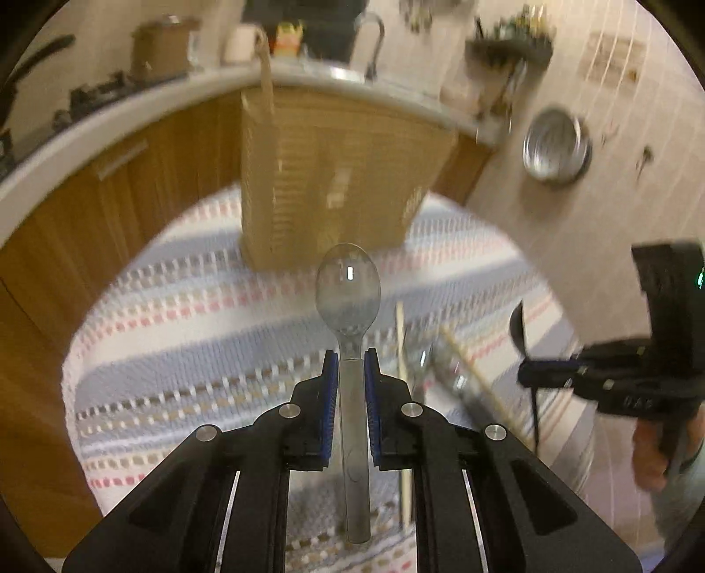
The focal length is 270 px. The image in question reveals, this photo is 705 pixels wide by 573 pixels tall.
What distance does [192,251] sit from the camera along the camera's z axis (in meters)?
0.230

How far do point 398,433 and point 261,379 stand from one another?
13.4 cm

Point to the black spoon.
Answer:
[520,326]

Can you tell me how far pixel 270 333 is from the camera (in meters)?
0.204

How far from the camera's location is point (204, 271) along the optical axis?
22.1cm

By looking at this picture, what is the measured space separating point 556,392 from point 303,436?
31.2cm

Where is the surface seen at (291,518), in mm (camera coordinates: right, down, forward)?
(-39, 141, 123)

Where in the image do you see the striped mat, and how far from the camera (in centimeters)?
[184,352], 17.1 centimeters

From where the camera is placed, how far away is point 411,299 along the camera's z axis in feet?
0.871

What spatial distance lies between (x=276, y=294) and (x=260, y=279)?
0.074ft

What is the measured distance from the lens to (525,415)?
0.688 feet

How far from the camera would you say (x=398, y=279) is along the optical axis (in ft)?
0.912

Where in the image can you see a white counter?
[88,128]

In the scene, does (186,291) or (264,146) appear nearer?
(264,146)

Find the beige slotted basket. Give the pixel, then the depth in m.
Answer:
(335,176), 0.193 m

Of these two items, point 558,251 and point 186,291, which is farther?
point 558,251

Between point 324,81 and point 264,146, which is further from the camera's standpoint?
point 324,81

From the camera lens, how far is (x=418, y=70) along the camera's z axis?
113.3cm

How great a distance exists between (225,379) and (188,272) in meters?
0.110

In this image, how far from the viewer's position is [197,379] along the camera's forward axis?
0.534ft

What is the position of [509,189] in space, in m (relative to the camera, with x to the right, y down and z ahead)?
(0.618, -0.410, 0.887)

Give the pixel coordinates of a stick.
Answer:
(266, 79)
